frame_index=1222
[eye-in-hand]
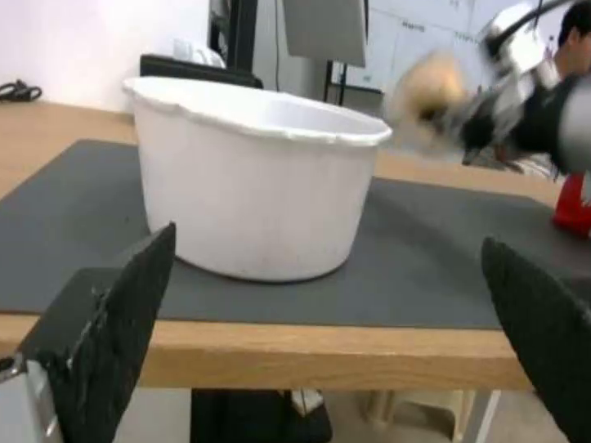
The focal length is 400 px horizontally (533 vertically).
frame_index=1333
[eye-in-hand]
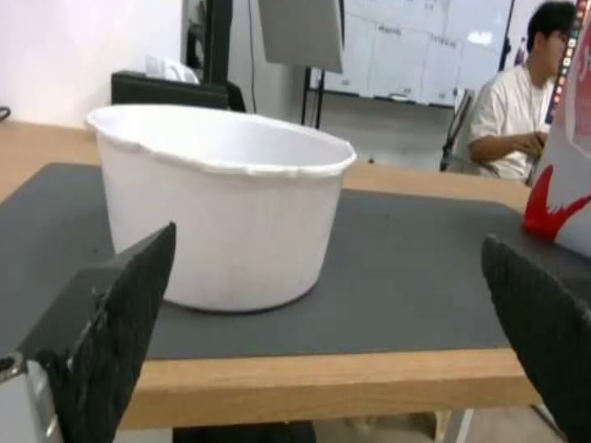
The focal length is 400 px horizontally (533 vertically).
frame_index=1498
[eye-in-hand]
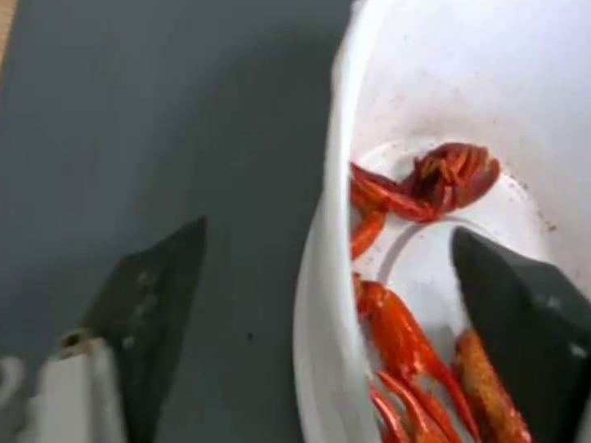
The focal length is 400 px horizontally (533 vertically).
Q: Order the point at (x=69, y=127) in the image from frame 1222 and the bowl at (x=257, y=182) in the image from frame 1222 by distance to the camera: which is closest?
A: The bowl at (x=257, y=182) in the image from frame 1222
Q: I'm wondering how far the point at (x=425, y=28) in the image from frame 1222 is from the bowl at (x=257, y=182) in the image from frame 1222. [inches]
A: 118.8 inches
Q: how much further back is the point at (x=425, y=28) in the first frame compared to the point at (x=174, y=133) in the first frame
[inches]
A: 104.8 inches
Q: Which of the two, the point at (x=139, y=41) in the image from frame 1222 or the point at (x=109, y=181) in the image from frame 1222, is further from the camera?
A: The point at (x=139, y=41) in the image from frame 1222
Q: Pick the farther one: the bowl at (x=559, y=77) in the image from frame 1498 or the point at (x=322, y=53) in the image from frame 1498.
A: The point at (x=322, y=53) in the image from frame 1498
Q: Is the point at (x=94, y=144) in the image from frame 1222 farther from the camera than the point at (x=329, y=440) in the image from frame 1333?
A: No
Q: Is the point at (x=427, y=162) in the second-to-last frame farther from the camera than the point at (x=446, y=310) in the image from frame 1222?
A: Yes
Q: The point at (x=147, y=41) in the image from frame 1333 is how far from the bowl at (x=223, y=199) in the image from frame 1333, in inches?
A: 24.9 inches
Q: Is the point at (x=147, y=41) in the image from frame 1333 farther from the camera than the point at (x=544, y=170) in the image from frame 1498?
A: Yes
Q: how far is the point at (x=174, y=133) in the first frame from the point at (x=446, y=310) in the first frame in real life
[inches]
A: 9.6 inches
